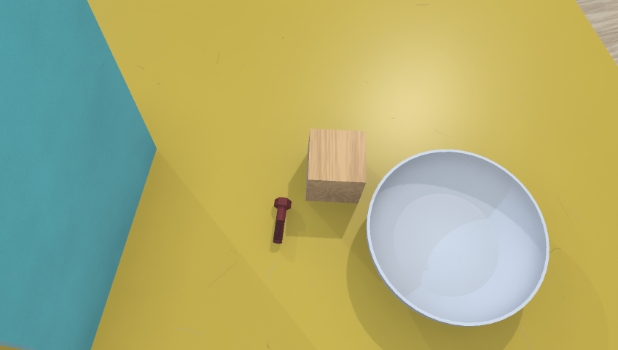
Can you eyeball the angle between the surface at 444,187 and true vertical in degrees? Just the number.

61

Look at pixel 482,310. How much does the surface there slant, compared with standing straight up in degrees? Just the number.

48

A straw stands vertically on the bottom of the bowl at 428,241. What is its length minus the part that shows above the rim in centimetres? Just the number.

2

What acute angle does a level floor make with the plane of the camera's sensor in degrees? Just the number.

24

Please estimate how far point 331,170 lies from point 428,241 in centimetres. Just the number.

6

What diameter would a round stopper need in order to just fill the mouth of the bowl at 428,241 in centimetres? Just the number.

9

